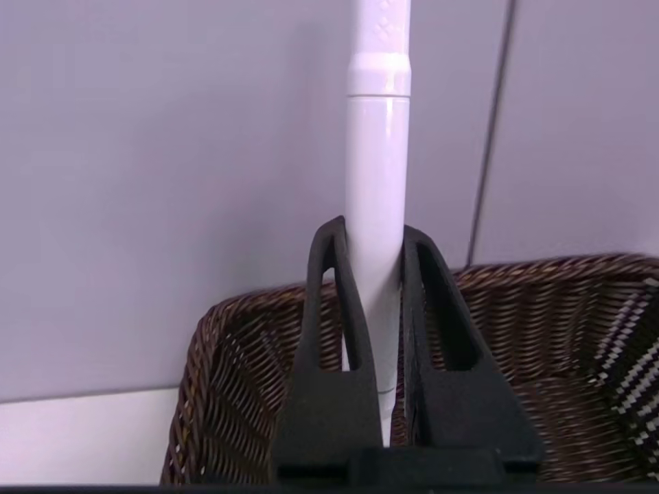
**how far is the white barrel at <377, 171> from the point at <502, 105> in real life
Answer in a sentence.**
Measured point to point, the point at <502, 105> and the white barrel at <377, 171> are 13.5 cm apart.

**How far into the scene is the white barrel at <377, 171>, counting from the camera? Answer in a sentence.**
Relative to the camera, the white barrel at <377, 171> sits at a depth of 10.5 cm.

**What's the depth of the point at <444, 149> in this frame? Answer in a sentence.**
The point at <444, 149> is at a depth of 22.3 cm.

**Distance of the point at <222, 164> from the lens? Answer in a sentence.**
Seen from the camera, the point at <222, 164> lies at a depth of 22.5 cm.

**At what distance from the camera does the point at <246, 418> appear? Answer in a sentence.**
The point at <246, 418> has a depth from the camera of 27.2 cm.

